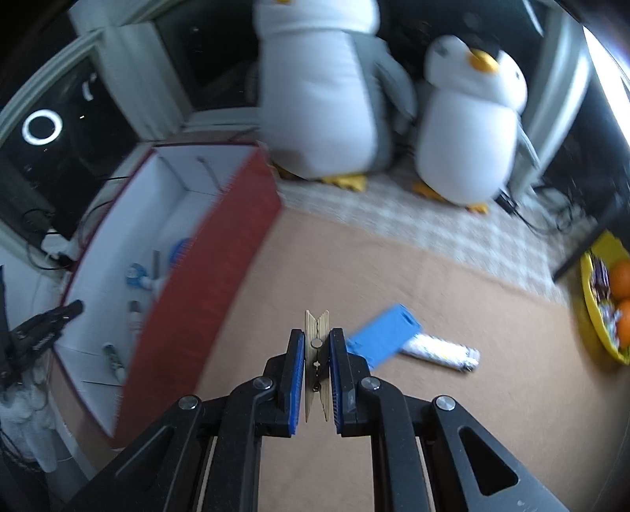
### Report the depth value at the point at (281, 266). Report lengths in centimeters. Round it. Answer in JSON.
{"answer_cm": 26}

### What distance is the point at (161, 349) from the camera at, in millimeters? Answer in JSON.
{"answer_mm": 163}

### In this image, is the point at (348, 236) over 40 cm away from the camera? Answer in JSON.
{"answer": false}

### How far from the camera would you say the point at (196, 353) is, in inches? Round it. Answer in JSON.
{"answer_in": 8}

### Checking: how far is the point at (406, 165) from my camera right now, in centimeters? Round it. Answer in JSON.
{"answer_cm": 31}

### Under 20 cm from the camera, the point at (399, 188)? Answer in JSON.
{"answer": false}

